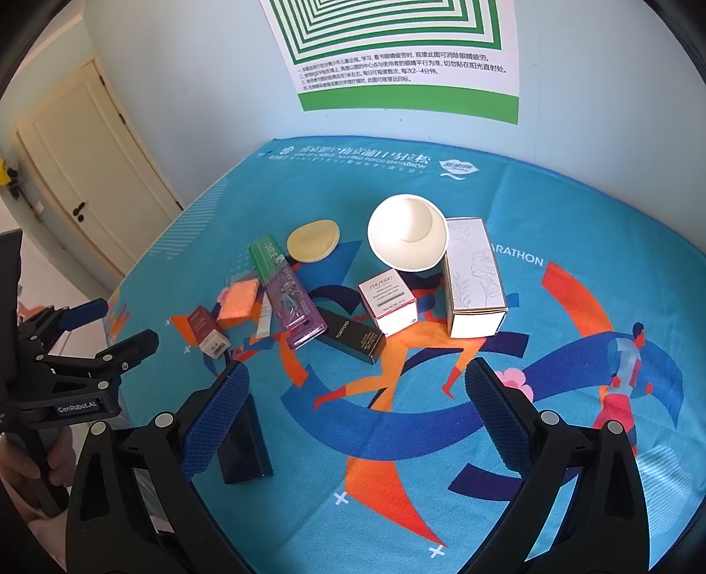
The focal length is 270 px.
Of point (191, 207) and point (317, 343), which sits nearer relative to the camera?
point (317, 343)

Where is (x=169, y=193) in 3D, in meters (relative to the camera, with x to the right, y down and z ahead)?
(-1.593, -0.807, 1.799)

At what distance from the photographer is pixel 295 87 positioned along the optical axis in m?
0.502

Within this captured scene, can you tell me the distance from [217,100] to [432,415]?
101.7cm

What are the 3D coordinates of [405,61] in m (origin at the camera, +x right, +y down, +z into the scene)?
(0.083, -0.390, 0.339)

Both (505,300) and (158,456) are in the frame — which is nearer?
(158,456)

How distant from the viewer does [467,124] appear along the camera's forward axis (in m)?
0.384

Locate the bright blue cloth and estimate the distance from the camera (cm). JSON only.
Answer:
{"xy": [573, 212], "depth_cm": 28.5}

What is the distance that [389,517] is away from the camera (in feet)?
0.521

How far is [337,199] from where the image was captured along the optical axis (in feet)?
1.349

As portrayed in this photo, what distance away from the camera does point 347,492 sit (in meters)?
0.179

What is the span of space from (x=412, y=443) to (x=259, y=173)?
605 mm

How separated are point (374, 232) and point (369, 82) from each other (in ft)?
1.263

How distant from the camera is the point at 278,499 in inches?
7.22

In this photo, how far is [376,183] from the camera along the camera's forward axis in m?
0.414

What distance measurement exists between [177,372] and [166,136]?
1.527 m

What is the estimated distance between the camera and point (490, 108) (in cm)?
33.2

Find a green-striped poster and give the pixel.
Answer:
(397, 53)
